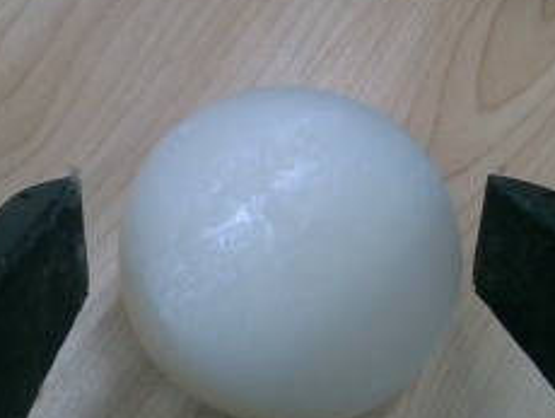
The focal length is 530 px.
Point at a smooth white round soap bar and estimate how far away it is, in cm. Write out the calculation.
Pixel: (293, 245)
Endpoints: (121, 257), (459, 257)
Size in pixels = 459 - 121 = 338 px
Actual size ≈ 6.1 cm
Distance from the camera = focal length * actual size / size in pixels = 530 * 6.1 / 338 = 9.6 cm
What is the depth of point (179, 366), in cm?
8.9
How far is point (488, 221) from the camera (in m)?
0.093
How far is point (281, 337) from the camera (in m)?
0.086
